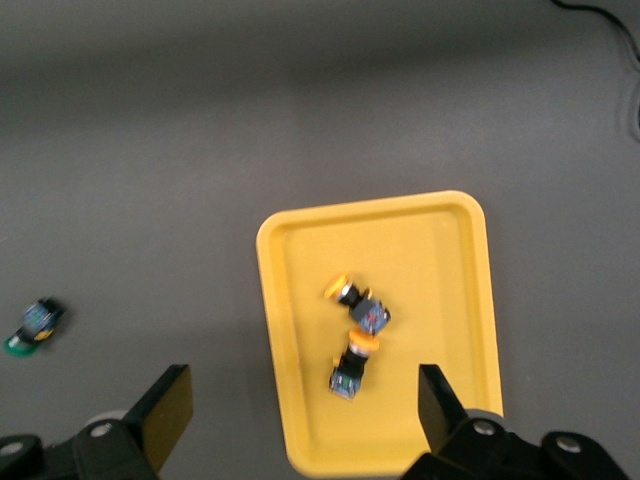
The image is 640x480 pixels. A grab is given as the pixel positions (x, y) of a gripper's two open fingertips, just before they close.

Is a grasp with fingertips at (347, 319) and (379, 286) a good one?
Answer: Yes

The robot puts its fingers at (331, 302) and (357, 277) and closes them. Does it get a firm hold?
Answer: Yes

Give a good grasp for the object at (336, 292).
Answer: [[344, 316], [376, 283]]

